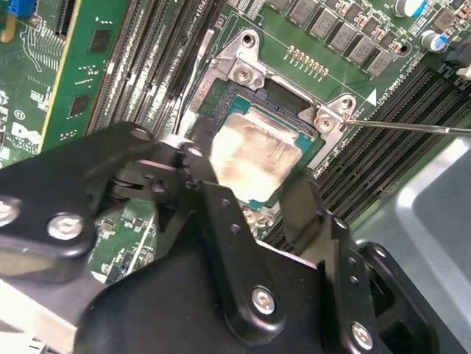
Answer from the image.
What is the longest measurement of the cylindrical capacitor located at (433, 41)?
approx. 0.4 inches
